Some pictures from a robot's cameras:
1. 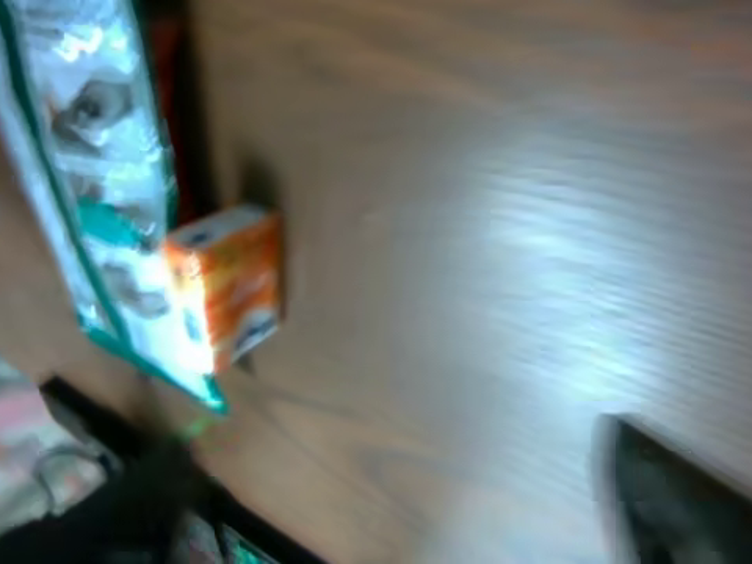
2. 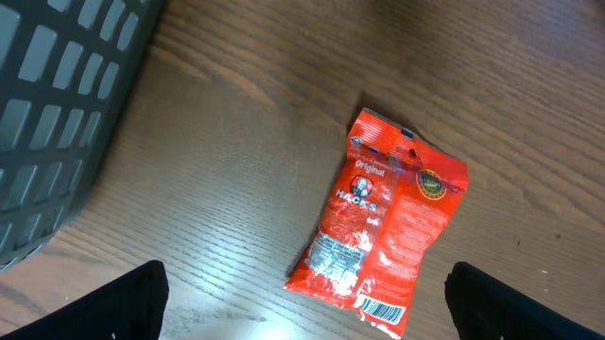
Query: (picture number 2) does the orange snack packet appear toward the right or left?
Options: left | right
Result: right
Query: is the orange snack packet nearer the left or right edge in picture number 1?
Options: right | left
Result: left
